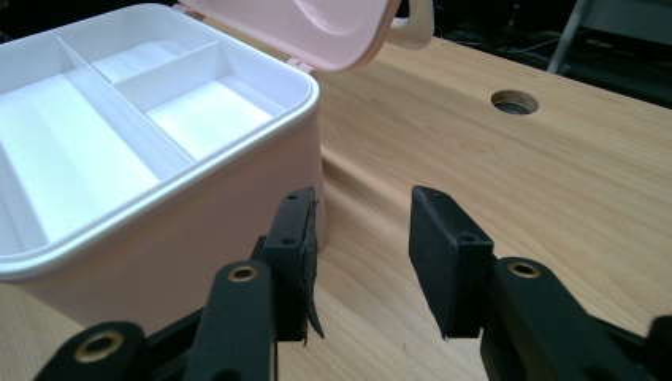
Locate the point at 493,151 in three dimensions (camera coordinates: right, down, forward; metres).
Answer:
(0.152, -0.037, 0.331)

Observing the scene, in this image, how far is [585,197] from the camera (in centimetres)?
28.5

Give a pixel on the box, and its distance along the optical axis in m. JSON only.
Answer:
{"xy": [197, 238], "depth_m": 0.163}

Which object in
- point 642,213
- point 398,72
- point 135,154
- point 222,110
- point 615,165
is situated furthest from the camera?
point 398,72

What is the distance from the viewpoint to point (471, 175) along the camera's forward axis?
12.25 inches

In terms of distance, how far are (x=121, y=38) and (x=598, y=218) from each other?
1.332 ft

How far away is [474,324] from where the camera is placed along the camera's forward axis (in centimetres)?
7.6

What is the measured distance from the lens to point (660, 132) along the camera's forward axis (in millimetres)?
334

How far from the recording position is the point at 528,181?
0.988ft

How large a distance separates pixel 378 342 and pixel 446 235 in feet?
0.548

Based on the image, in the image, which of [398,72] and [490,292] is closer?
[490,292]

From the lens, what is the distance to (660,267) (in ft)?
0.787

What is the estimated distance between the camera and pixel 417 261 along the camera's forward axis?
96 millimetres

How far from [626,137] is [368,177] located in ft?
0.841

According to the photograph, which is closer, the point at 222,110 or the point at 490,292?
the point at 490,292

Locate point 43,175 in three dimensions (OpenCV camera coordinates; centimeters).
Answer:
(-15.7, -0.8, 18.4)

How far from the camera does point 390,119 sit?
1.226 ft

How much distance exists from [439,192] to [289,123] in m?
0.093
